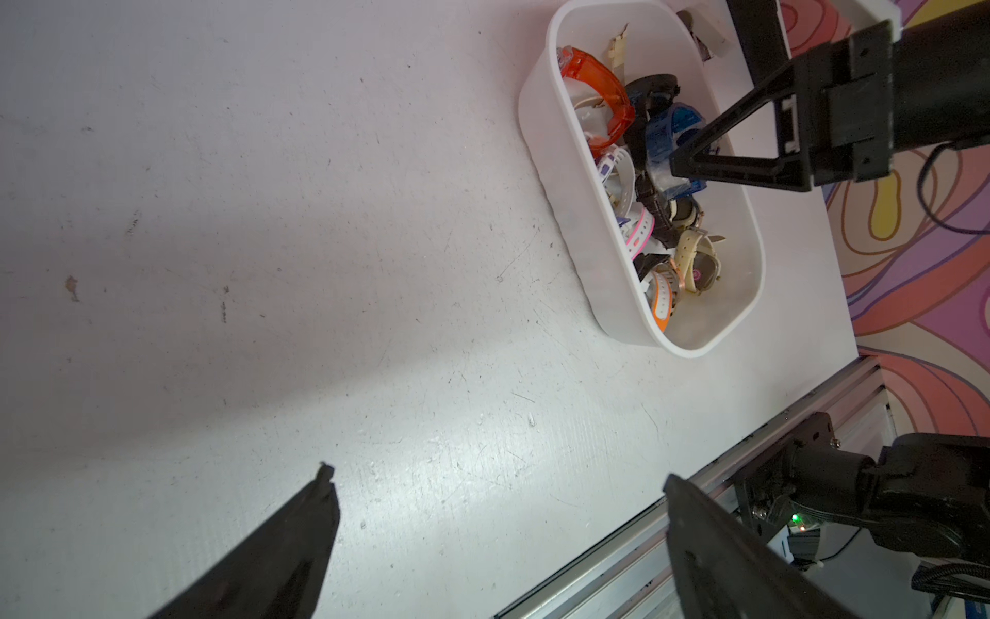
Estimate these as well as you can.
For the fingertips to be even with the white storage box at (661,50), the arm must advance 28.4cm.
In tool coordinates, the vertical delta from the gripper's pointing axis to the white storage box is 13.5cm up.
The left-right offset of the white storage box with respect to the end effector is 13.9cm to the right.
